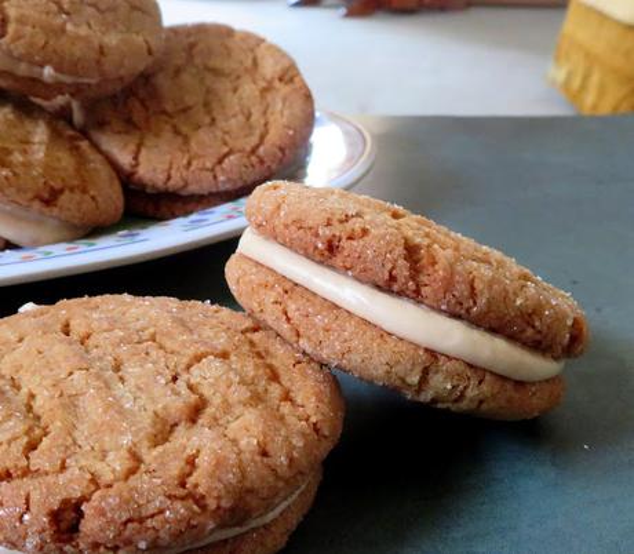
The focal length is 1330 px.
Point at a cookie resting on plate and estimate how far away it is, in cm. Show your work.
Location: (203, 120)
Edge pixels: (112, 161), (299, 76)
Size in the image = √((299 - 112)² + (161 - 76)²) = 205 px
Real size ≈ 5.9 cm
Depth = focal length × real size / size in the image = 1330 × 5.9 / 205 = 38.3 cm
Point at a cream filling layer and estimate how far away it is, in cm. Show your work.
Location: (403, 316)
Edge pixels: (240, 244), (551, 376)
Size in the image = √((551 - 240)² + (376 - 244)²) = 338 px
Real size ≈ 6.5 cm
Depth = focal length × real size / size in the image = 1330 × 6.5 / 338 = 25.6 cm
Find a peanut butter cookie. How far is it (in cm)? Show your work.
Location: (405, 301)
Edge pixels: (246, 234), (560, 367)
Size in the image = √((560 - 246)² + (367 - 234)²) = 341 px
Real size ≈ 6.6 cm
Depth = focal length × real size / size in the image = 1330 × 6.6 / 341 = 25.7 cm
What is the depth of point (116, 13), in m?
0.355
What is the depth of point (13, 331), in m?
0.269
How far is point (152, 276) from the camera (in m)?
0.354
